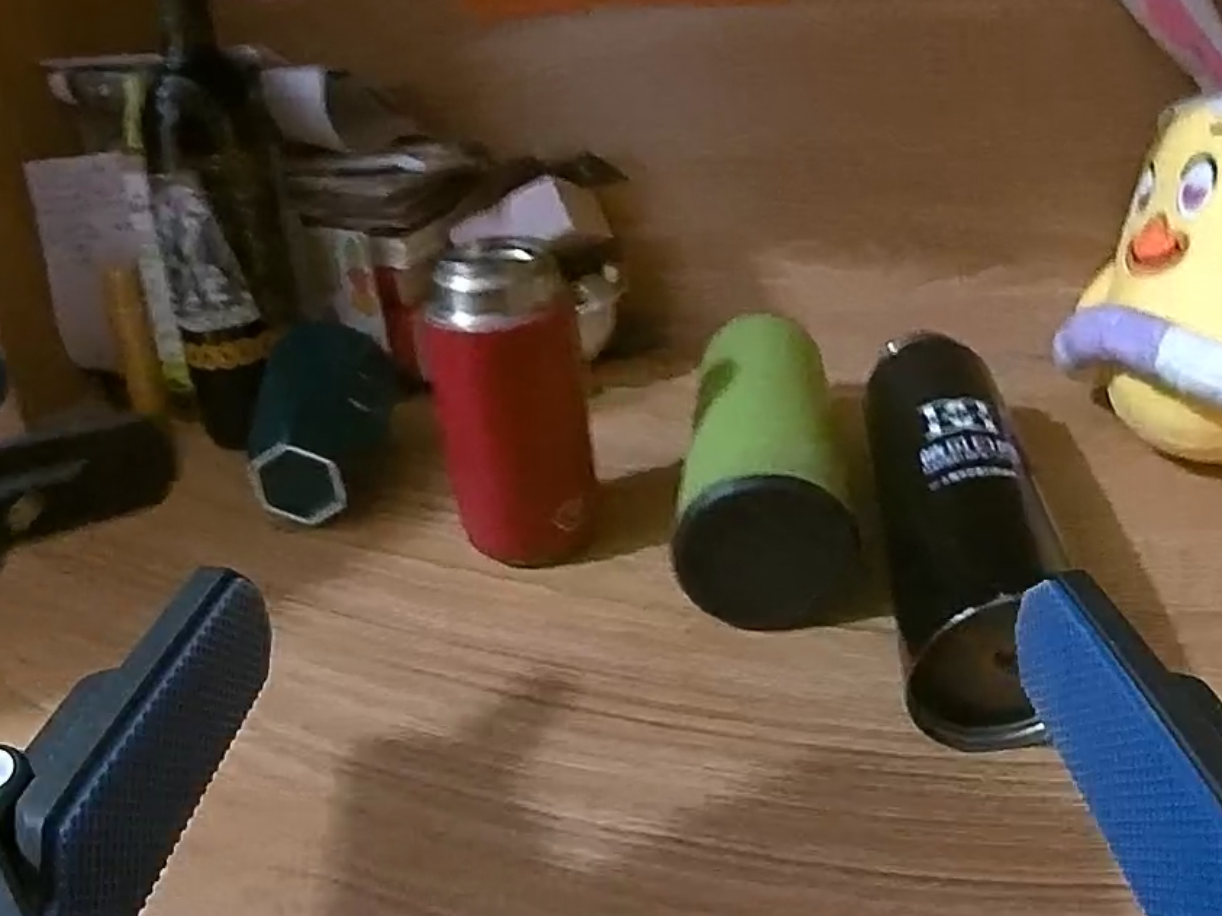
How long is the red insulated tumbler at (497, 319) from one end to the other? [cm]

13 centimetres.

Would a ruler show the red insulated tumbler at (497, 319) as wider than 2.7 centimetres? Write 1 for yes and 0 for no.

1

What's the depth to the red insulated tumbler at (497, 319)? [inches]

13 inches.

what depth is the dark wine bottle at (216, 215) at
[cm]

43 centimetres.

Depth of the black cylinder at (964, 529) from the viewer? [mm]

260 millimetres.

